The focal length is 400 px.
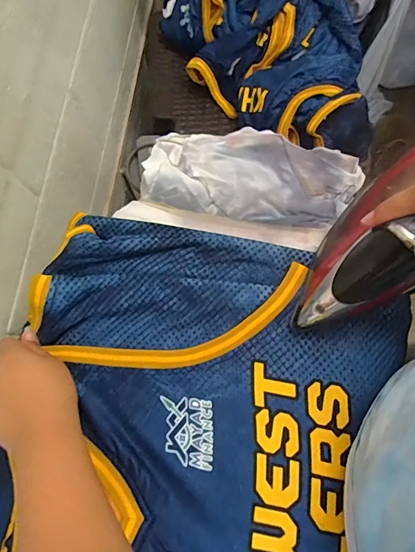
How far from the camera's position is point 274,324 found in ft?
1.312

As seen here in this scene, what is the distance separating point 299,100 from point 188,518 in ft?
2.224

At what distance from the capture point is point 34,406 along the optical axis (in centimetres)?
32.3

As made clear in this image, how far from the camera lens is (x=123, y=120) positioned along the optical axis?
94.9 centimetres

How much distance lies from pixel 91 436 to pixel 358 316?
29.2cm

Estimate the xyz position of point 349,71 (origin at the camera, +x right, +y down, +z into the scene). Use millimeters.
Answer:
(263, -379, 740)

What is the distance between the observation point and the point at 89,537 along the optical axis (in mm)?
254

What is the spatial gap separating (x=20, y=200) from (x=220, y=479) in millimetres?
455

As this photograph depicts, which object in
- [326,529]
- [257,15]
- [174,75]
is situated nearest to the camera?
[326,529]

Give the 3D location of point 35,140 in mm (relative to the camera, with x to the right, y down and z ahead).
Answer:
(-251, -198, 589)

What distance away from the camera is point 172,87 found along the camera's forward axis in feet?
2.845

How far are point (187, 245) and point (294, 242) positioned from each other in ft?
0.394

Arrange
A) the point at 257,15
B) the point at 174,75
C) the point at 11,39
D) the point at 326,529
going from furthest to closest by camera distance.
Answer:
the point at 174,75 → the point at 257,15 → the point at 11,39 → the point at 326,529

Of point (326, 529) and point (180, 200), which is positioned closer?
point (326, 529)

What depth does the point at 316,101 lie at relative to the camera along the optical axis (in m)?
0.741

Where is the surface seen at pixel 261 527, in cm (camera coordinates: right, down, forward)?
(5.0, 23.2, 36.6)

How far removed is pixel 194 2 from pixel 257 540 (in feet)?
2.928

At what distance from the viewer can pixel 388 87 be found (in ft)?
4.268

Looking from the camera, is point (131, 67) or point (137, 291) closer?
point (137, 291)

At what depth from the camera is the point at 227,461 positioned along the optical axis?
0.380m

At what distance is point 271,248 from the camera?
42.2cm

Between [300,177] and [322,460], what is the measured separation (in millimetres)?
328
